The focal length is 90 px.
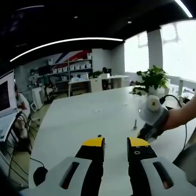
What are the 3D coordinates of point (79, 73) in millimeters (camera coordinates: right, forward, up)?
(-1228, 5406, 1542)

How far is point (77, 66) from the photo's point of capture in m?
5.248

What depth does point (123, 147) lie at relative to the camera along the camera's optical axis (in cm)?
31.0

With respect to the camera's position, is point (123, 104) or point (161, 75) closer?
point (123, 104)

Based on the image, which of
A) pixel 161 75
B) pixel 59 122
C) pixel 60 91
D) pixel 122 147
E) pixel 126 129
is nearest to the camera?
pixel 122 147

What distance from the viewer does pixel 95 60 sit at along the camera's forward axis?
552.6 centimetres

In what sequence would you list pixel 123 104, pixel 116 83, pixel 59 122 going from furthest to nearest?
pixel 116 83 > pixel 123 104 > pixel 59 122

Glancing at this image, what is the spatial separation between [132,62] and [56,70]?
453.1 centimetres

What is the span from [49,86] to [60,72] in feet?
4.971

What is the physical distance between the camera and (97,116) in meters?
0.593

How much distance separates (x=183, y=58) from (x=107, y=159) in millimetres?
2736

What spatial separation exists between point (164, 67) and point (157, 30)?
139.5 cm

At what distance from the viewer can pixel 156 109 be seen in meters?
0.175

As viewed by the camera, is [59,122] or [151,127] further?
[59,122]

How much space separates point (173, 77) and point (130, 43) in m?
2.779

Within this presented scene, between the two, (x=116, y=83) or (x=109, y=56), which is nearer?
(x=116, y=83)

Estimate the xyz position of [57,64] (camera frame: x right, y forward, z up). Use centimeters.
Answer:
(-279.6, 500.4, 217.1)

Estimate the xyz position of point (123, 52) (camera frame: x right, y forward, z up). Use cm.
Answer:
(132.9, 420.4, 257.4)

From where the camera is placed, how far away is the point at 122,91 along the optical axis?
1.144 m

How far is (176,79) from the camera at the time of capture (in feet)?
5.487

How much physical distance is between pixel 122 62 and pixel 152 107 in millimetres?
4933

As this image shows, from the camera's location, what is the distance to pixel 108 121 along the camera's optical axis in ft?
1.698

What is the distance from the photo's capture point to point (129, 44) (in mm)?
3579
